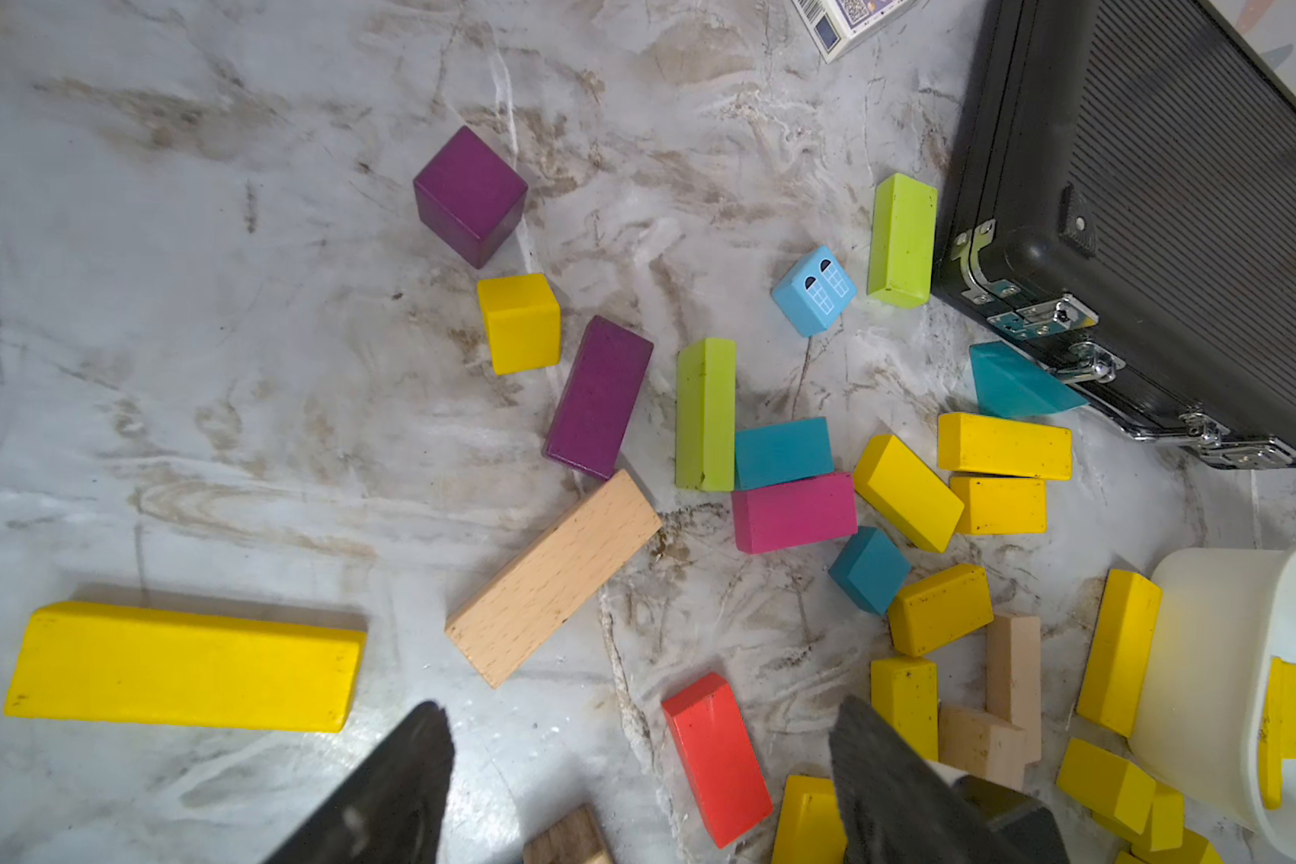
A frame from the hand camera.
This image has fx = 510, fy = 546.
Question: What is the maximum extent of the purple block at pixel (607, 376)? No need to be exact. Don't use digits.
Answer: Six centimetres

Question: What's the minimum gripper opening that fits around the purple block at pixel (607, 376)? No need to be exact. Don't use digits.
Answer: Three centimetres

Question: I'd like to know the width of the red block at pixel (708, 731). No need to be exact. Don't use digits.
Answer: Three centimetres

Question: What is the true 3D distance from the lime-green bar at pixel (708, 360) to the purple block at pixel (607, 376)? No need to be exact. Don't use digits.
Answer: Four centimetres

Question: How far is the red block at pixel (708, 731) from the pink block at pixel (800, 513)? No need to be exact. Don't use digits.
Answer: Ten centimetres

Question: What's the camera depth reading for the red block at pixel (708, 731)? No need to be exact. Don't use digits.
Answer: Twenty-two centimetres

